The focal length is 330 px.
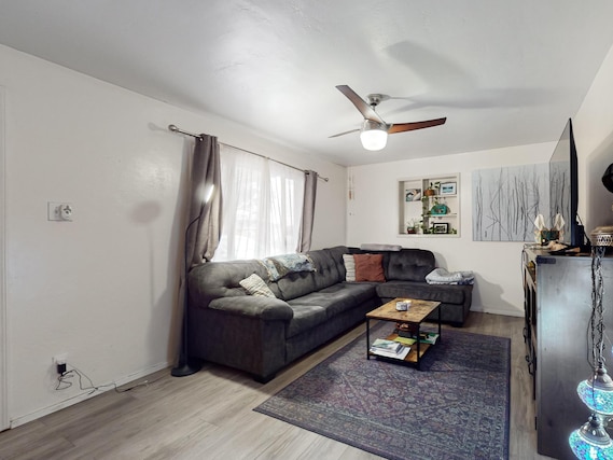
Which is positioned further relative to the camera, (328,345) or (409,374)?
(328,345)

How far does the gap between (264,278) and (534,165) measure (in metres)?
3.83

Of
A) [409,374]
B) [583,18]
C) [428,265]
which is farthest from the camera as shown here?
[428,265]

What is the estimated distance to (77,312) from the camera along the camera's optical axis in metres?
2.30

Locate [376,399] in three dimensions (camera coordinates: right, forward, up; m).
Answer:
(0.50, 2.37, -1.21)

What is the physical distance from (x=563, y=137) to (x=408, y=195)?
3.01 metres

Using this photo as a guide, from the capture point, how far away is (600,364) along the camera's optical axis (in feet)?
4.21

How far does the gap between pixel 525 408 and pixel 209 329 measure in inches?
94.6

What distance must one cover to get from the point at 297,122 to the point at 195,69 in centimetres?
135

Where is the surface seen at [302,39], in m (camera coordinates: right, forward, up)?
(-0.03, 1.97, 1.14)

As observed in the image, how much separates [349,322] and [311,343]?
33.8 inches

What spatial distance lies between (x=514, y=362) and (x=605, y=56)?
243 centimetres

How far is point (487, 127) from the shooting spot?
12.2 feet

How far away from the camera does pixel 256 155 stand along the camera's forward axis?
152 inches

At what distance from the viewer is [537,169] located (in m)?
4.45

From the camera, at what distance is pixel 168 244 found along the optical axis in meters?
2.93

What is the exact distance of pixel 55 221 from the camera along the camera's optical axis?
220 centimetres

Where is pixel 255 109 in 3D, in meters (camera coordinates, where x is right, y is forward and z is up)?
(-0.48, 3.08, 1.13)

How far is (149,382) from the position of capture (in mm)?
2608

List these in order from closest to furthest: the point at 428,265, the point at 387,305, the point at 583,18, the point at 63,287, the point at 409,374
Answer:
the point at 583,18
the point at 63,287
the point at 409,374
the point at 387,305
the point at 428,265

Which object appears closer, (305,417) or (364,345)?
(305,417)

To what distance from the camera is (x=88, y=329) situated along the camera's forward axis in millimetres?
2365

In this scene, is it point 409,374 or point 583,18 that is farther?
point 409,374
